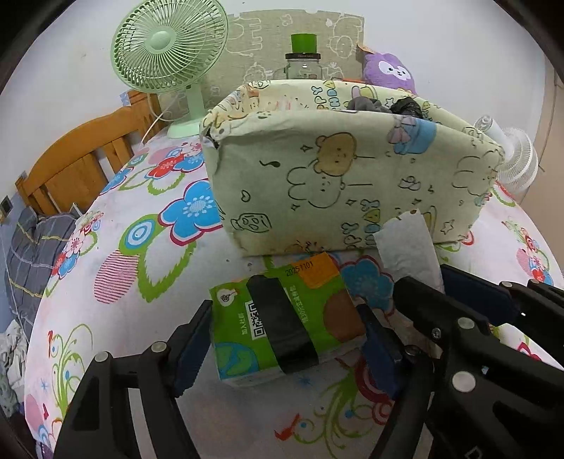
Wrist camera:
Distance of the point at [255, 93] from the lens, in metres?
0.18 m
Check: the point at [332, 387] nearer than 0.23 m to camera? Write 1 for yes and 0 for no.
1
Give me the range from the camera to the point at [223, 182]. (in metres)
0.10 m
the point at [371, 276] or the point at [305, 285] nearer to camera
the point at [305, 285]
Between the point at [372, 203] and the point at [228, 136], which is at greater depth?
the point at [372, 203]
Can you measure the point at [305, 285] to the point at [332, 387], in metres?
0.06 m
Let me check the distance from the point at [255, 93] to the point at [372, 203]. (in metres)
0.16 m
